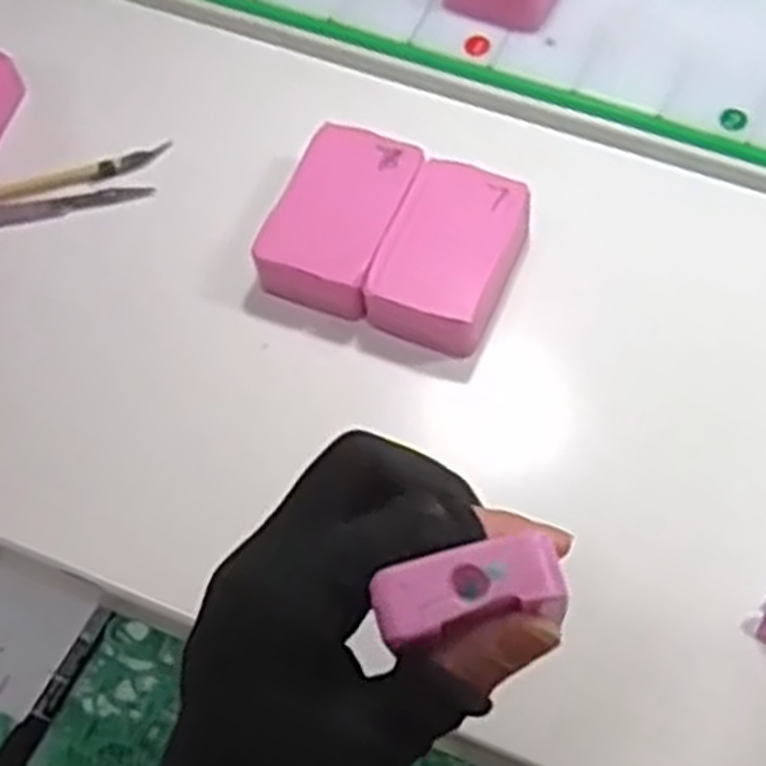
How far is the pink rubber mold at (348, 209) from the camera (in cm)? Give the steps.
Endpoints: (367, 130), (299, 306)
Actual size ~ 7.5 cm
Size in the image = sqrt((367 - 299)**2 + (306 - 130)**2) = 189 px
Focal length ~ 1060 px
Depth = focal length * actual size / size in the image = 1060 * 7.5 / 189 = 42.1 cm
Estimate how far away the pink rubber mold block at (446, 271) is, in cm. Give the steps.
Endpoints: (484, 170), (411, 343)
Actual size ~ 7.3 cm
Size in the image = sqrt((484 - 411)**2 + (343 - 170)**2) = 188 px
Depth = focal length * actual size / size in the image = 1060 * 7.3 / 188 = 41.2 cm
